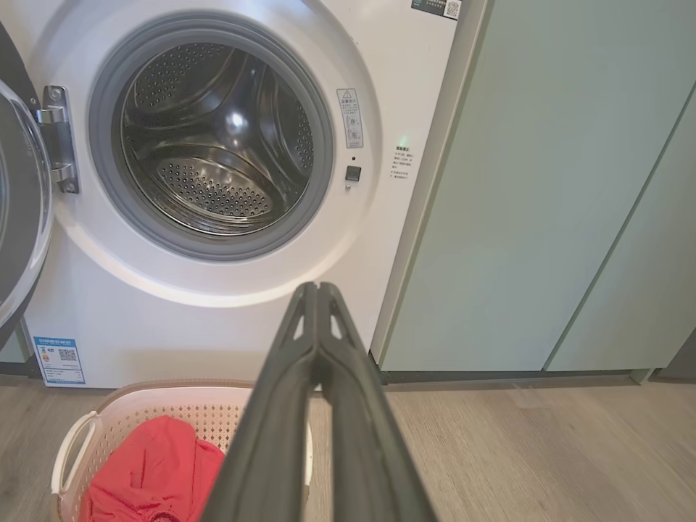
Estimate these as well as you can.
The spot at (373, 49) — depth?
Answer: 44.3 centimeters
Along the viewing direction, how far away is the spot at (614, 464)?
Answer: 75.6 centimeters
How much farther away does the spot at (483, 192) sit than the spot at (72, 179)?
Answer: 12.4 centimeters
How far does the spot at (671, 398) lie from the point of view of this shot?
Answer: 99.7 centimeters
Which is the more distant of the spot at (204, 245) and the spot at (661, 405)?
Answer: The spot at (661, 405)
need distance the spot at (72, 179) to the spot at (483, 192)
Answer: 60.9 centimeters
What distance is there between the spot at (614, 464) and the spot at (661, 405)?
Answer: 34.4 centimeters
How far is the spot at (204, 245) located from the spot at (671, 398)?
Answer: 126.5 centimeters
